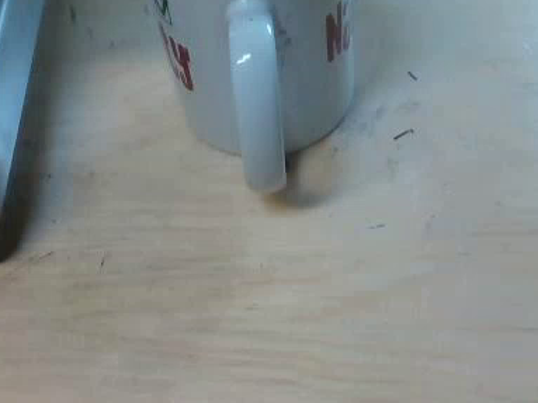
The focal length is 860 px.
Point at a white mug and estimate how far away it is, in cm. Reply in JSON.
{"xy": [250, 40], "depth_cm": 29.8}
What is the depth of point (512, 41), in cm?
39.6
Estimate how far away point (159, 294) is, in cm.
34.2
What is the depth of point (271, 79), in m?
0.302
